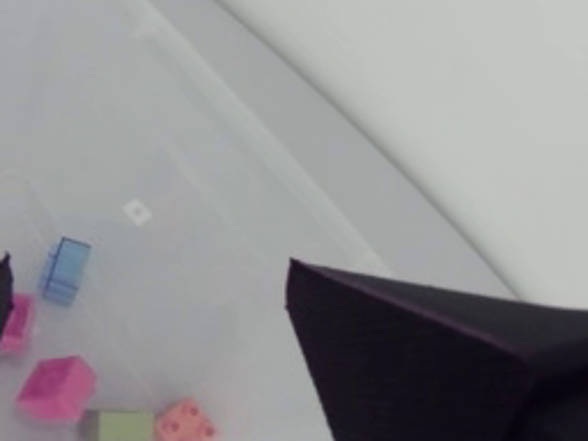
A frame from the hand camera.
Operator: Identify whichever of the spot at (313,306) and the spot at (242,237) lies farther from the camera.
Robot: the spot at (242,237)
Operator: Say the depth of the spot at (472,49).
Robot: 0.458 metres
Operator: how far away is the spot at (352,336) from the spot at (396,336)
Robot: 0.014 metres
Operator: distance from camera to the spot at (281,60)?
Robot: 0.545 metres
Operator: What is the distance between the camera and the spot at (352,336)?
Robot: 0.088 metres
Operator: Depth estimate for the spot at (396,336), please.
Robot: 0.076 metres
